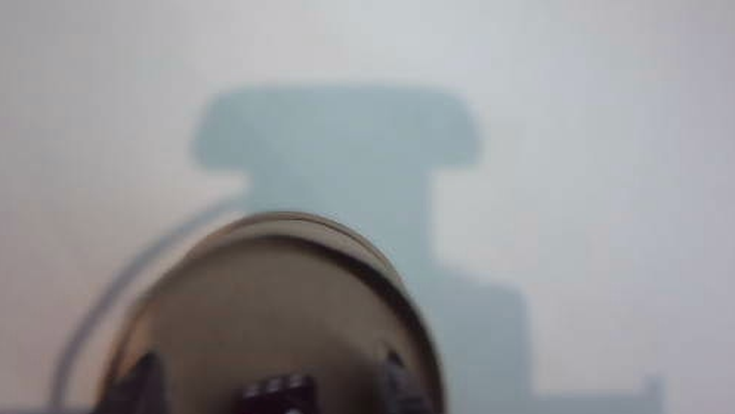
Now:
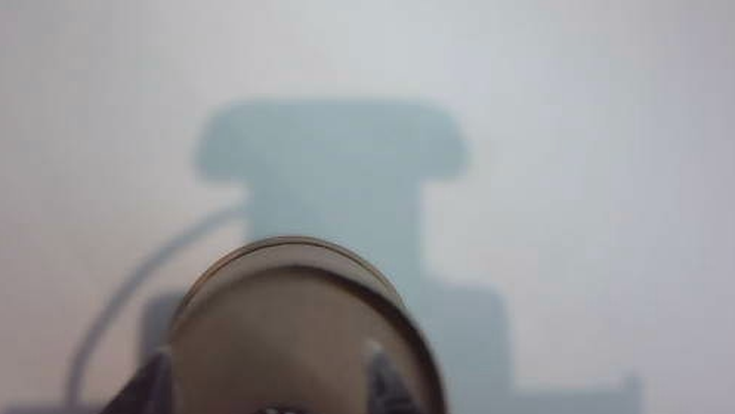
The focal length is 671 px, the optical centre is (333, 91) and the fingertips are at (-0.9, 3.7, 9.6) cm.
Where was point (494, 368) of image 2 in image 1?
[510, 368]
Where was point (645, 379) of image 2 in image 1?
[665, 381]
